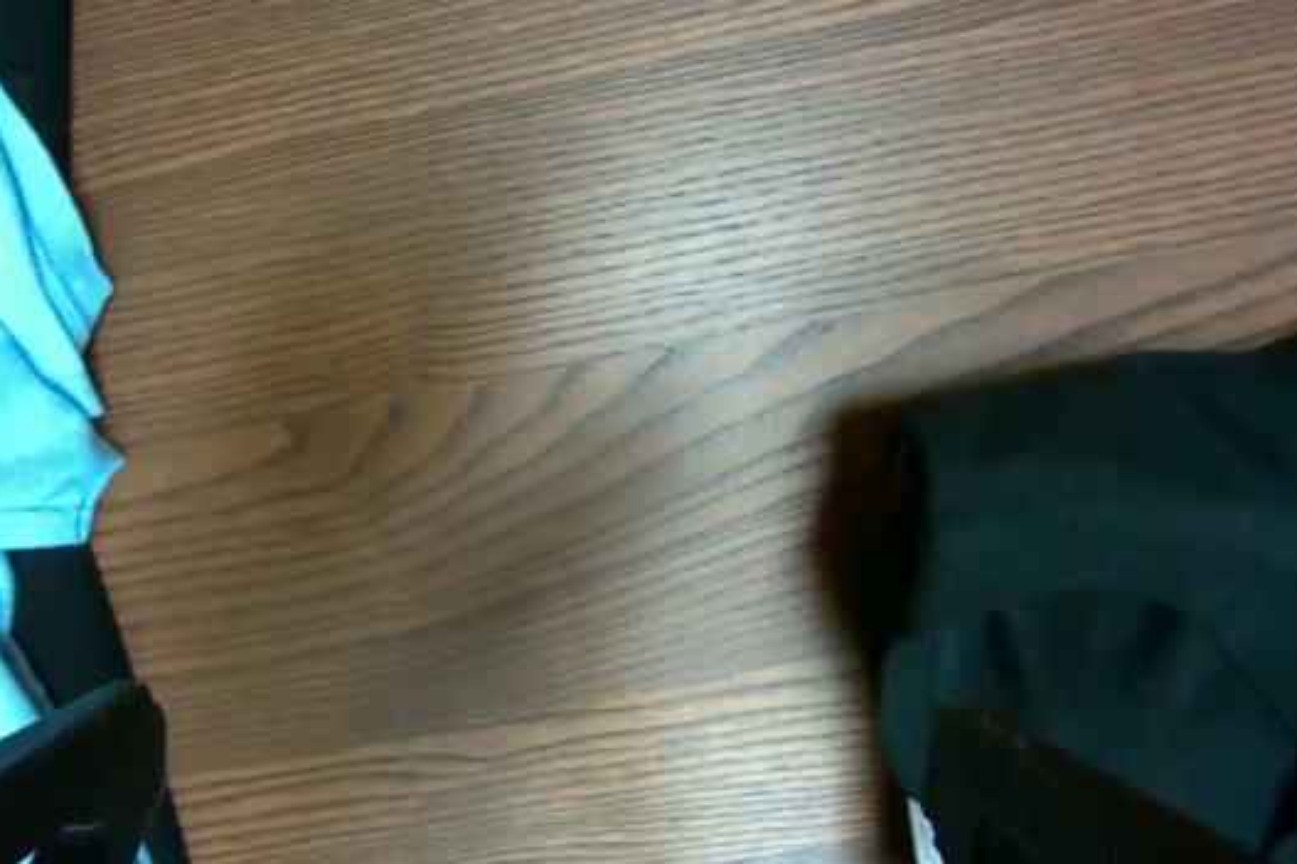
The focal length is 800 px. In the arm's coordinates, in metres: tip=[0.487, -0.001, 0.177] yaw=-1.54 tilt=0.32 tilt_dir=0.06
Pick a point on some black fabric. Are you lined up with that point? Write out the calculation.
Black fabric: pixel (1123, 503)
Going straight down, the gripper lands at: (552, 474)
Offset right in the picture ≈ 0.191 m
Offset up in the picture ≈ -0.007 m
Picture right, in the arm's axes = (cos(yaw), sin(yaw)) = (cos(-1.54), sin(-1.54)) = (0.031, -1.000)
Picture up, in the arm's axes = (-sin(yaw), cos(yaw)) = (1.000, 0.031)
Move = offset right × picture right + offset up × picture up = 0.191 × (0.031, -1.000) + (-0.007) × (1.000, 0.031) = (-0.001, -0.191) m
Target = tip + move = (0.487, -0.001) + (-0.001, -0.191) = (0.486, -0.192) m
Distance to move = √((-0.001)² + (-0.191)²) = 0.191 m
Lined up (within 0.02 m)? 0.191 ≥ 0.02, so no
